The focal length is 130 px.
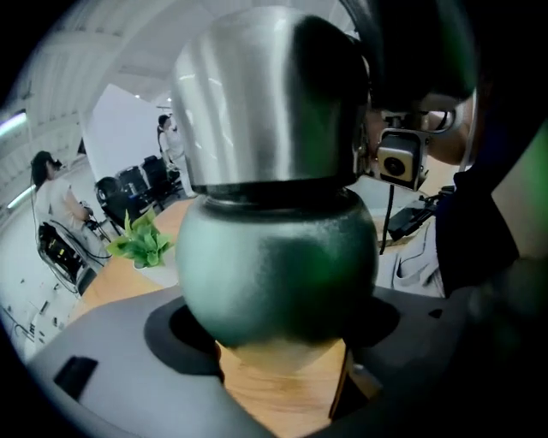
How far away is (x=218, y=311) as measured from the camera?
64 millimetres

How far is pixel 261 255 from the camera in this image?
64 mm

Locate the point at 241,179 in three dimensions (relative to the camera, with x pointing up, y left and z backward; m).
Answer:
(0.022, 0.019, -0.069)

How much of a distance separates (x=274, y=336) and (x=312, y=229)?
0.225ft

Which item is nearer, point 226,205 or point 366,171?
point 226,205

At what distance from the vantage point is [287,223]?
68 millimetres

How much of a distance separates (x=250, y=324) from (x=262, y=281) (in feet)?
0.099

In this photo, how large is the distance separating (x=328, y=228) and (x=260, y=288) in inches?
1.93

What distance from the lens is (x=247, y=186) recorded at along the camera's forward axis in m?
0.070

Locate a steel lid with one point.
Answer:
(266, 102)

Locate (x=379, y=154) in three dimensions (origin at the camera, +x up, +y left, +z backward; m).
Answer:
(0.052, -0.085, -0.082)

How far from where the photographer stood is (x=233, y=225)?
0.226 feet

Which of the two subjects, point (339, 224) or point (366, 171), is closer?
point (339, 224)

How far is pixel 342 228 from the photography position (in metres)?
0.073

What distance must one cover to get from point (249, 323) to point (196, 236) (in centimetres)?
6.1

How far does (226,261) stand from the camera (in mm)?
64

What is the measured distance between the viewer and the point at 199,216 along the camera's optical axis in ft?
0.258
